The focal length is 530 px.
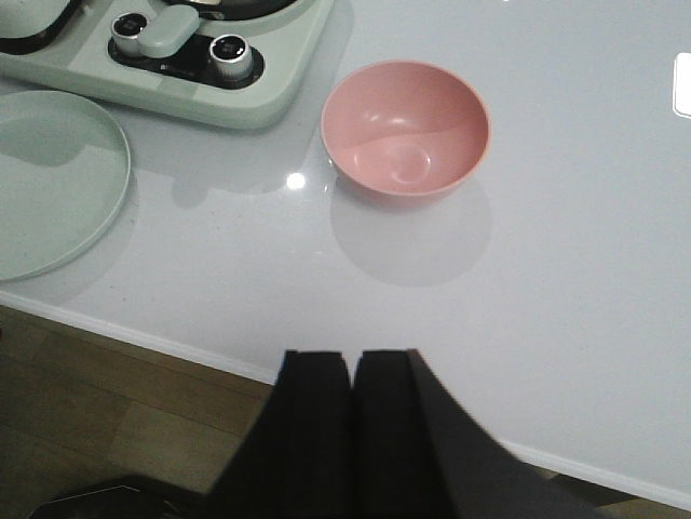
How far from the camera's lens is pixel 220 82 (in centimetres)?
43.2

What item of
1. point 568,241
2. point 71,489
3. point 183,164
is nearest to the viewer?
point 568,241

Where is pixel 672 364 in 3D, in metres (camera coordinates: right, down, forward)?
(0.243, 0.087, 0.395)

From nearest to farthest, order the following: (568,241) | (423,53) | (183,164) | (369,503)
(369,503), (568,241), (183,164), (423,53)

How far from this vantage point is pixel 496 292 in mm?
420

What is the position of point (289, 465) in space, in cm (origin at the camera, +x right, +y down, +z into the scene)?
(-0.8, 3.1, 7.7)

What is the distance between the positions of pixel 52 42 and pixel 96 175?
117 millimetres

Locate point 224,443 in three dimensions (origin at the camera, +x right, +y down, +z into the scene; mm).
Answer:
(-241, 400, 1090)

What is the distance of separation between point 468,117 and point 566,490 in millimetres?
409

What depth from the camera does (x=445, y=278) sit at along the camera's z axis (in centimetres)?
42.5

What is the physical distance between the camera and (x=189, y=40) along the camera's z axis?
452 mm

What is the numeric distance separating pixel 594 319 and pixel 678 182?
6.26 inches

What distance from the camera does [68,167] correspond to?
0.460 m

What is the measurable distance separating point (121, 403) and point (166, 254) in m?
0.828

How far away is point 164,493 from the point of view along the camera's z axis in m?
1.049

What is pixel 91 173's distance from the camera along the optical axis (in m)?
0.457

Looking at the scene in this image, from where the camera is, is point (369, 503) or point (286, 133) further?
point (286, 133)

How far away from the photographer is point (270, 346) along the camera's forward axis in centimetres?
39.9

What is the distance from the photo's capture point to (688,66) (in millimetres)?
526

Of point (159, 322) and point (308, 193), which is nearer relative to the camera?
point (159, 322)

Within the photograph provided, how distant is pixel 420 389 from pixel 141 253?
381 mm

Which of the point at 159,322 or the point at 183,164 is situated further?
the point at 183,164

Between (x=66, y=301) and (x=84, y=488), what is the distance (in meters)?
0.823
